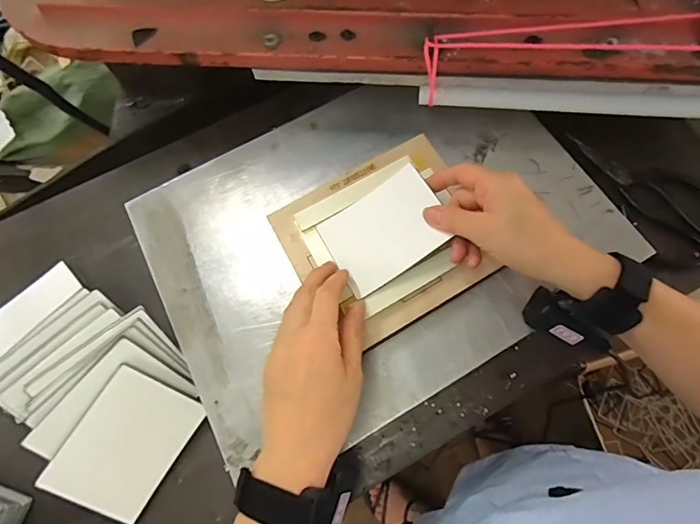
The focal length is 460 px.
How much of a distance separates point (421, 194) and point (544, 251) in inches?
4.80

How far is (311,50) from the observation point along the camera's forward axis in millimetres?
422

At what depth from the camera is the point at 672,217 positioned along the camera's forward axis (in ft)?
1.44

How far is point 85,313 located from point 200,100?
33.4cm

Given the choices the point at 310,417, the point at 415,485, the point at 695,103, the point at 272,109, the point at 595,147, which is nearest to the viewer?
the point at 310,417

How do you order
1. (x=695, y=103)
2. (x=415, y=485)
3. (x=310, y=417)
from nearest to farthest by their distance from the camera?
1. (x=310, y=417)
2. (x=695, y=103)
3. (x=415, y=485)

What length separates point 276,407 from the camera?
13.11 inches

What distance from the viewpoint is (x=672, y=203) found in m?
0.44

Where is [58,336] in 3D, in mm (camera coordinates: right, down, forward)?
(-253, 64, 430)

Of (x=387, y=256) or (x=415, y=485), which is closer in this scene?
(x=387, y=256)

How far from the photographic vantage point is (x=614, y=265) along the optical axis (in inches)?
12.58

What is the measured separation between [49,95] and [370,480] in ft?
2.04

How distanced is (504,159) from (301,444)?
0.33 m

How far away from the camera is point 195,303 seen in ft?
1.47

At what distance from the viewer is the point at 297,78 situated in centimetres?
44.2

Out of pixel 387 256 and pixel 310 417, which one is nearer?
pixel 310 417

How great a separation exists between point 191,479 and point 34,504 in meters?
0.14

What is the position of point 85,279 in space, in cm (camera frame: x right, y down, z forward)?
(-26.8, 1.6, 49.7)

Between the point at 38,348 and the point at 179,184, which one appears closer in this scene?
the point at 38,348

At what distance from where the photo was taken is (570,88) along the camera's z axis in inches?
15.50

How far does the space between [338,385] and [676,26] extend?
0.41m

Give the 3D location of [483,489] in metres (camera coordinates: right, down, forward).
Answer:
(0.123, 0.206, 0.423)

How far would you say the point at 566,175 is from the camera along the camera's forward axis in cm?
44.5
